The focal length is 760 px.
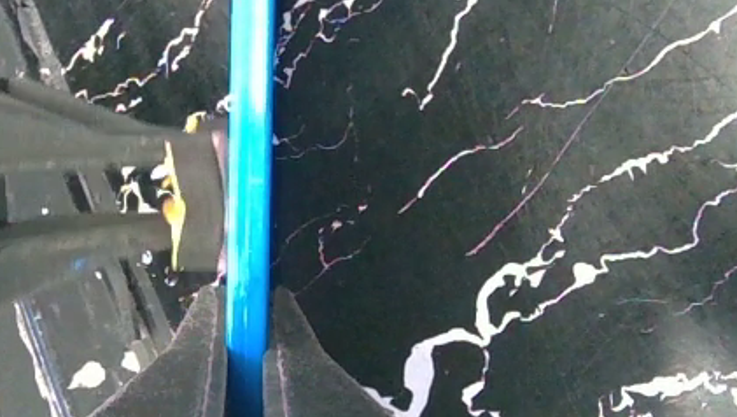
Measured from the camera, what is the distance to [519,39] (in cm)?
26.2

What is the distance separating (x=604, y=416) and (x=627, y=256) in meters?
0.051

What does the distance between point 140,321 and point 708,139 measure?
252 millimetres

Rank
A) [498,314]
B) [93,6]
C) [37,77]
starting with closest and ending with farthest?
[498,314] < [93,6] < [37,77]

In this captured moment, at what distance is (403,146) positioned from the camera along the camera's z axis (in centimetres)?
28.4

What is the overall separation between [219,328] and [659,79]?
178 mm

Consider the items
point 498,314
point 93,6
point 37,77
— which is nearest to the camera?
point 498,314

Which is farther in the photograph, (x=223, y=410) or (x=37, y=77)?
(x=37, y=77)

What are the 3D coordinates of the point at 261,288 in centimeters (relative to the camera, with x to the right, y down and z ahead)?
(-1.6, 1.1, 10.9)

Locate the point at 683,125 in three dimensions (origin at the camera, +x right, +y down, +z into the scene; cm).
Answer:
(9.2, -2.5, 24.0)

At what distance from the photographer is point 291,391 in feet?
0.300

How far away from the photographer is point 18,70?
1.301 feet

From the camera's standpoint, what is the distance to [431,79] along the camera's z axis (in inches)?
10.92

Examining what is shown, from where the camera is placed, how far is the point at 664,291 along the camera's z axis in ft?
0.801

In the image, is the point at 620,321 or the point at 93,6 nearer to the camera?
the point at 620,321

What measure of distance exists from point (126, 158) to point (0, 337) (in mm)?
266

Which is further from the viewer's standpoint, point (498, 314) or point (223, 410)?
point (498, 314)

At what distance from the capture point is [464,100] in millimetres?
272

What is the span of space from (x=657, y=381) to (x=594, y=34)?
0.109 metres

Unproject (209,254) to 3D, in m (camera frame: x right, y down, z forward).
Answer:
(-0.042, 0.012, 0.193)

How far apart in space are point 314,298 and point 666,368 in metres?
0.127

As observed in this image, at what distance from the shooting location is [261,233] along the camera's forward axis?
0.351 feet

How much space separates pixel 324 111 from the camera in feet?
0.982
